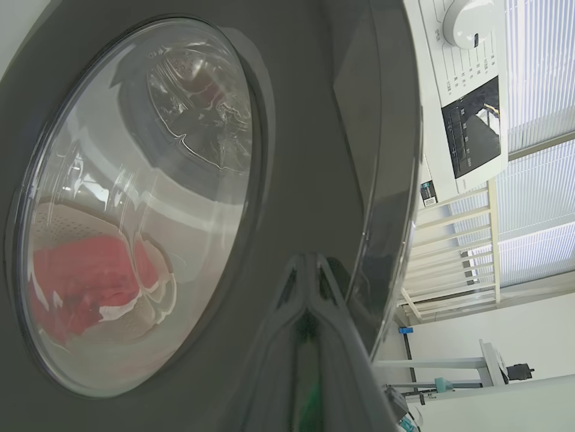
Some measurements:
* **depth reading for the white stand seen at (490, 366):** 1.2 m
* **the spot at (532, 243) z-depth:** 1.8 m
* **viewer distance to the spot at (488, 331):** 2.0 m
* **camera-to-spot at (489, 374) distance:** 1.2 m
* **the spot at (563, 290) distance from viewpoint:** 1.9 m
* **direct distance the white stand seen at (490, 366)–the spot at (560, 269):** 1.3 m
